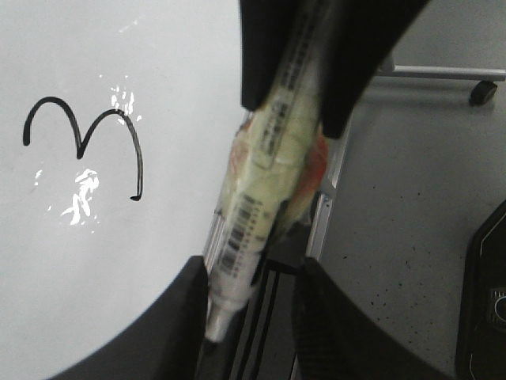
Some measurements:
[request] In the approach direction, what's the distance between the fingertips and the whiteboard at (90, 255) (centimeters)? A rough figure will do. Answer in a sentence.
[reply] The forward distance from the fingertips along the tool axis to the whiteboard at (90, 255) is 11cm.
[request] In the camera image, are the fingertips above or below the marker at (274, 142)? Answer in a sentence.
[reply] In the camera image, the fingertips are below the marker at (274, 142).
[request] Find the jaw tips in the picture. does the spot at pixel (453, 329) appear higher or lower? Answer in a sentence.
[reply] The spot at pixel (453, 329) is lower in the picture.
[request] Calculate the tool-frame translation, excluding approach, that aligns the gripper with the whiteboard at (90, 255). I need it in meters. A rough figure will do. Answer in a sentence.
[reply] The in-plane displacement from the gripper axis to the whiteboard at (90, 255) amounts to 0.10m left and 0.06m down.
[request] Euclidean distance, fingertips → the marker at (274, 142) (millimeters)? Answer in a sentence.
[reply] Distance from the claw tips to the marker at (274, 142) is estimated at 46mm.
